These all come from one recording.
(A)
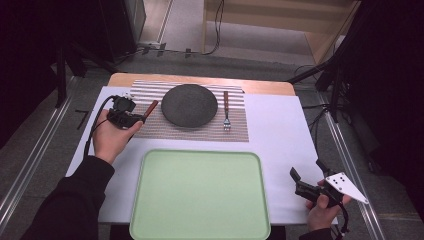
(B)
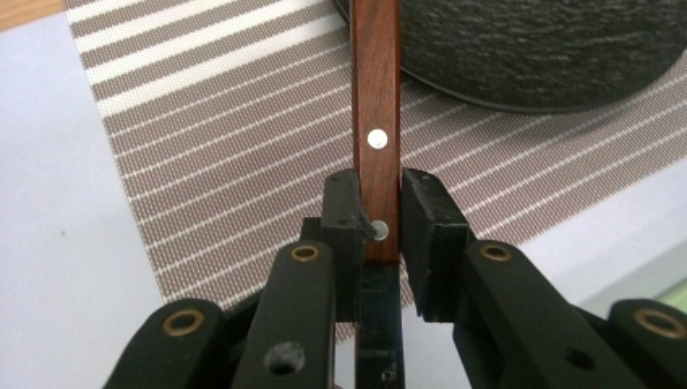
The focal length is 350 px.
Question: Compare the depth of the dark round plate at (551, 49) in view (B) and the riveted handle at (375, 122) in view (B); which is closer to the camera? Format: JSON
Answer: {"answer": "riveted handle"}

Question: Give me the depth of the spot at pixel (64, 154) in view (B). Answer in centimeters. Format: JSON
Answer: {"answer_cm": 17.5}

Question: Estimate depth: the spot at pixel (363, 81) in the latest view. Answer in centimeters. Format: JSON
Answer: {"answer_cm": 9.6}

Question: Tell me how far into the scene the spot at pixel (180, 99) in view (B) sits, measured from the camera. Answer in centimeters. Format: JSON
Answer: {"answer_cm": 18.7}

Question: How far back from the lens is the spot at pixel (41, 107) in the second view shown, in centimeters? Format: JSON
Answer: {"answer_cm": 18.3}

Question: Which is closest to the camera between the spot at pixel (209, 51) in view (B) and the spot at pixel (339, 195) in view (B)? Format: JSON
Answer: {"answer": "spot at pixel (339, 195) in view (B)"}

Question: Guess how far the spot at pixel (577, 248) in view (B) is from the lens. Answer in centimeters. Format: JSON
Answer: {"answer_cm": 16.8}

